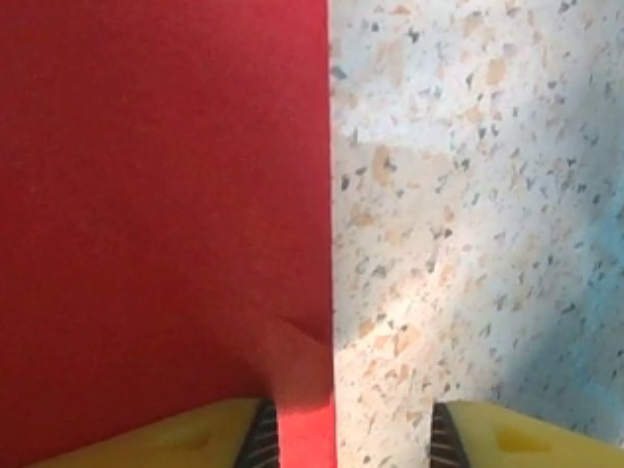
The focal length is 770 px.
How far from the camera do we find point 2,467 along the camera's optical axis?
74mm

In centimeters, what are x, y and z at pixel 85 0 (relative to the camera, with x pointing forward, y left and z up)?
(6.1, 1.8, 1.9)

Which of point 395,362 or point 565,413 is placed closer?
point 395,362

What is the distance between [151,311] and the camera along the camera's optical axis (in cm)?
7.8

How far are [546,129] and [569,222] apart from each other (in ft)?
0.080

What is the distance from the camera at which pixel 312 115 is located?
0.269 ft

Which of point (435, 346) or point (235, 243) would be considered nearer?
point (235, 243)

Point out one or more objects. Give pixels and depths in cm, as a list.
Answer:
- paper [8, 78]: 6.0 cm

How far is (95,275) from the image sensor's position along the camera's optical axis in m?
0.073

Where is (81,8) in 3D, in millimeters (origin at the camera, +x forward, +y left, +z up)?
(61, 19, 18)

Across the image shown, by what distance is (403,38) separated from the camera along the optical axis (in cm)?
9.1

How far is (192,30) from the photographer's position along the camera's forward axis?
0.068m

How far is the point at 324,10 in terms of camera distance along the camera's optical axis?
3.05 inches

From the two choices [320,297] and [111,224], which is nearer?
[111,224]

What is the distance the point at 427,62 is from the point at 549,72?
0.100 feet

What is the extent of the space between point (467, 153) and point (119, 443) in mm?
59

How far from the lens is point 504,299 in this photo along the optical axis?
0.131 meters
